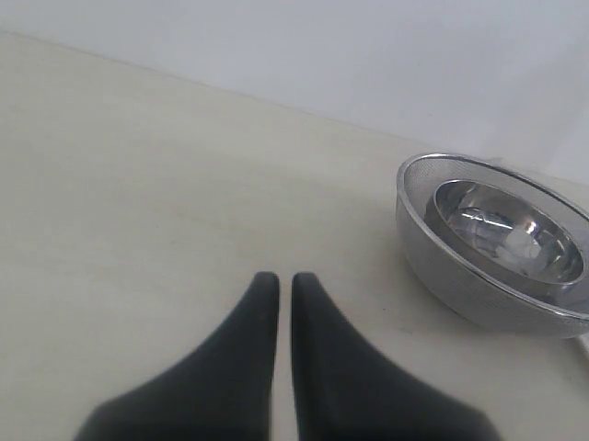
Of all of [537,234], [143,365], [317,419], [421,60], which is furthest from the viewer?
[421,60]

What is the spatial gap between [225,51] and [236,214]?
0.30 metres

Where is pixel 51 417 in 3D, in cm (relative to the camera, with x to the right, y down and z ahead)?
(-13.1, 11.8, 24.9)

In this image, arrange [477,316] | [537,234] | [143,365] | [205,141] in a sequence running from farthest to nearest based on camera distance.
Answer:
1. [205,141]
2. [537,234]
3. [477,316]
4. [143,365]

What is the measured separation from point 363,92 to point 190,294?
1.409ft

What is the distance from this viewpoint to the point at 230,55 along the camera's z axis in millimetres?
638

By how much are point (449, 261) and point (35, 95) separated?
47.8cm

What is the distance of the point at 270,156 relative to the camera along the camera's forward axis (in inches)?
21.42

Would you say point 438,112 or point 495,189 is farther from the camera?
point 438,112

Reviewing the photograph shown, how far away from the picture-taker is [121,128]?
511 millimetres

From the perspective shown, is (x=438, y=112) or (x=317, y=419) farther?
(x=438, y=112)

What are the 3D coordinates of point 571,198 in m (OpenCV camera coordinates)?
(0.406, -0.002, 0.668)

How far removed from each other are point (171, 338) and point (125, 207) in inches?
5.76

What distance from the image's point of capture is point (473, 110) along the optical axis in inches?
26.17

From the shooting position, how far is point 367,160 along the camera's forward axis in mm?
605

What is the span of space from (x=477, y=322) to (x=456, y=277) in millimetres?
54

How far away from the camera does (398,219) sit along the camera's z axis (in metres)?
0.40

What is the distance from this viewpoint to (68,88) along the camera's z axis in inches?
21.79

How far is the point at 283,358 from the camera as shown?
321 millimetres

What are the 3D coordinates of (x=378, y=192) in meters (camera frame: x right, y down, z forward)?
(0.103, -0.009, 0.542)

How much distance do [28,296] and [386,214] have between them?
0.35m

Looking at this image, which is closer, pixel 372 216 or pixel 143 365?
pixel 143 365

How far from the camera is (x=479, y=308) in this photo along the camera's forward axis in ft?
1.17
